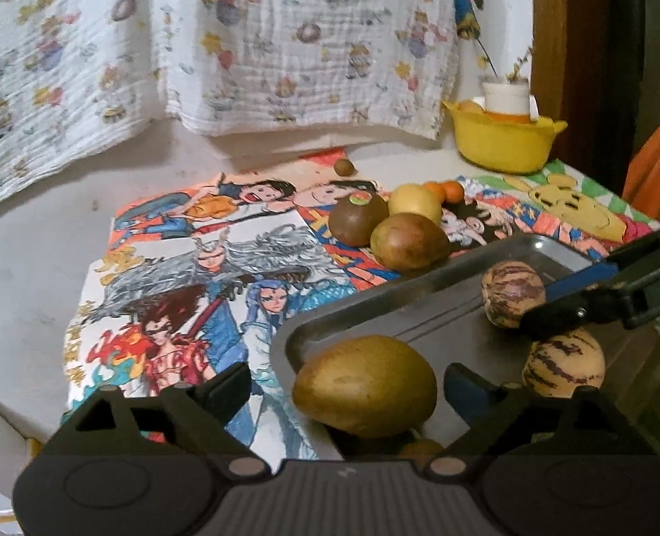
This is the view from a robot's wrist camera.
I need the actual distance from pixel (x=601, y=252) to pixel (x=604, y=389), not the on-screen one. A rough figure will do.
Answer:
0.18 meters
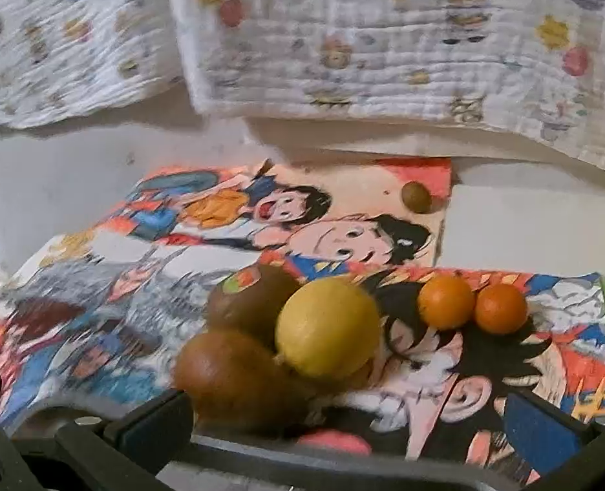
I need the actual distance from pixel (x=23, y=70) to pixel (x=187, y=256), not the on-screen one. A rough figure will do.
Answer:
0.45 meters
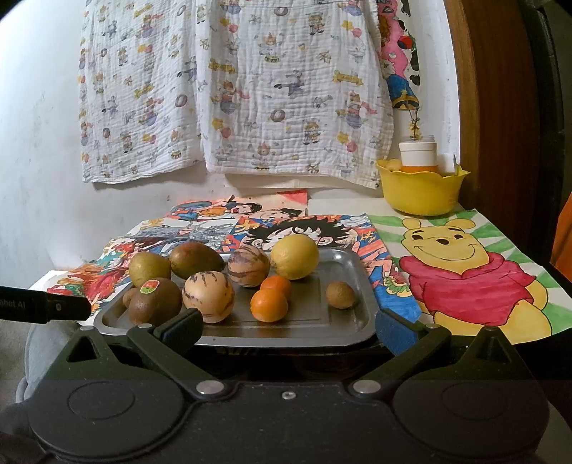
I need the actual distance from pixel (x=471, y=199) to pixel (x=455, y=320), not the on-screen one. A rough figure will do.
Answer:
0.40 meters
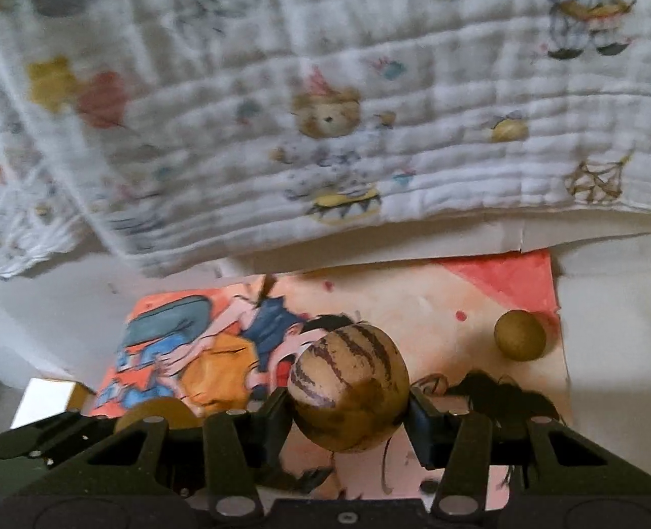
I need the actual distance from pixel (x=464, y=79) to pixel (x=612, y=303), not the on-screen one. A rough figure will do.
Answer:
0.16 meters
